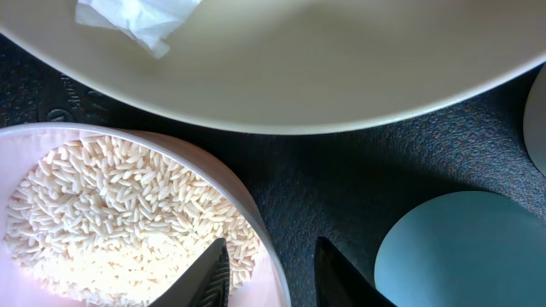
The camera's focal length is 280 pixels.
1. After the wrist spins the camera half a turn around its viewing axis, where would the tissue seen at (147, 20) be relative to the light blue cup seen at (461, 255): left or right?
Right
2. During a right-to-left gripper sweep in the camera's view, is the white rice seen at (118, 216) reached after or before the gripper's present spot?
After
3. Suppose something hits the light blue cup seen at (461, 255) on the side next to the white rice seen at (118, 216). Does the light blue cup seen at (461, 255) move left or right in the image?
Right
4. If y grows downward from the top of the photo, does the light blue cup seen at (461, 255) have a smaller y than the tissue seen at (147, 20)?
No
